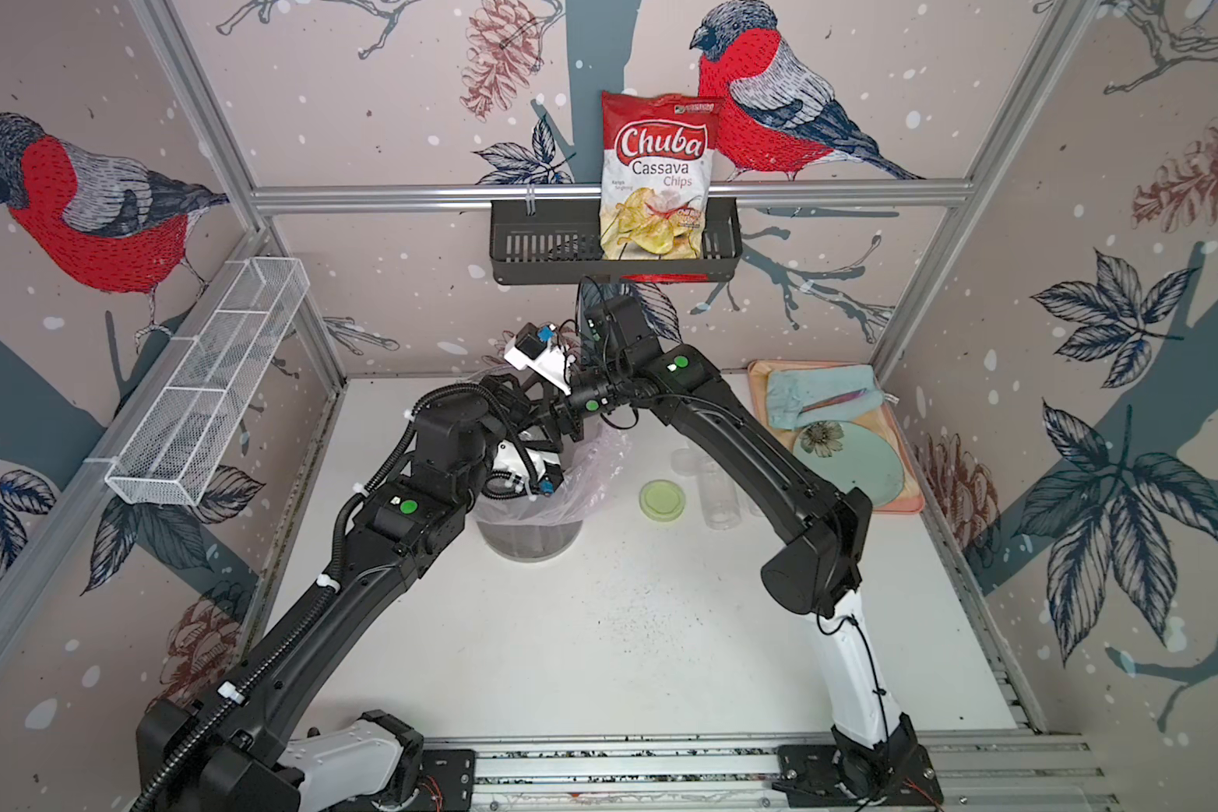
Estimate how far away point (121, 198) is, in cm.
72.2
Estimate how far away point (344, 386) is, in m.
1.268
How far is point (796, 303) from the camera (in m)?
1.169
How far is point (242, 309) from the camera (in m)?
0.896
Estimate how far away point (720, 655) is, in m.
0.853
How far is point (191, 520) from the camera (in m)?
0.832
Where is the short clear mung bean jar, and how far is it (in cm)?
(720, 493), 101.2 cm
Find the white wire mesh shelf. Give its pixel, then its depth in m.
(192, 412), 0.762 m
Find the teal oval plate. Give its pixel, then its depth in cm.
(852, 454), 108.6 cm
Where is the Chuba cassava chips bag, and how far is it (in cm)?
(658, 152), 85.7 cm
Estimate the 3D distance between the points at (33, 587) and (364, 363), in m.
0.772
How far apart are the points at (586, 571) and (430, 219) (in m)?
0.682
